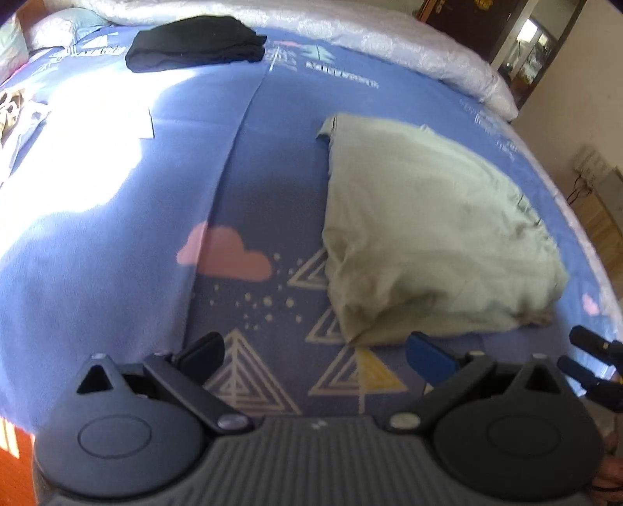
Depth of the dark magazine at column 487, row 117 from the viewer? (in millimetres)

not in the image

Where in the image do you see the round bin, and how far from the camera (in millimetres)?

not visible

